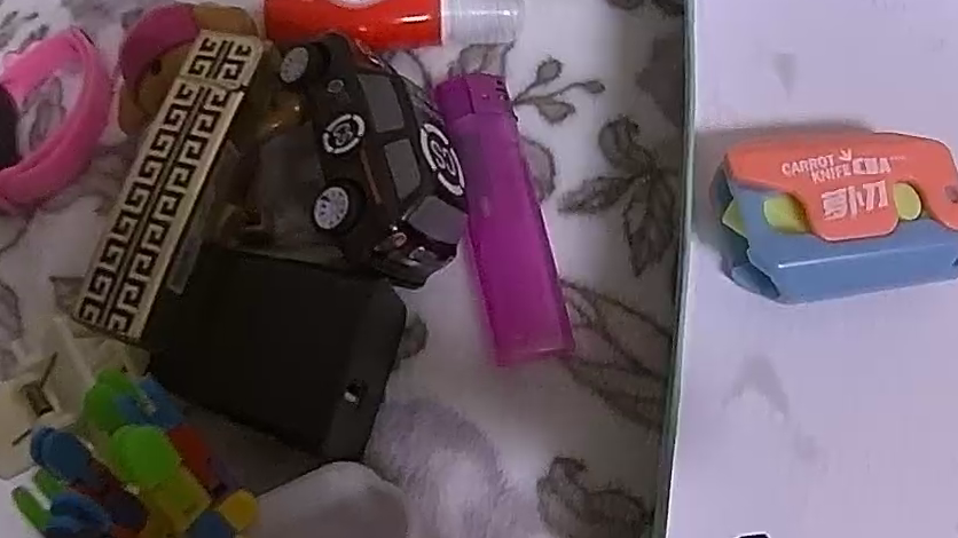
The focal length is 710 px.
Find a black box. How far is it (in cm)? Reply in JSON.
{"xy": [283, 361], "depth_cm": 15.1}
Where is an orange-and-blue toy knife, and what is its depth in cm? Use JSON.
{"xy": [843, 210], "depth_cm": 14.6}
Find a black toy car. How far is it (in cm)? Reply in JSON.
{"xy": [375, 159], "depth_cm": 15.6}
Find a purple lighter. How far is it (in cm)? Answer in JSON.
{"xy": [505, 221], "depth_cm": 17.3}
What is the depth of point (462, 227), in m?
0.167
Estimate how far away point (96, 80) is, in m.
0.203
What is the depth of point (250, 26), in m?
0.178
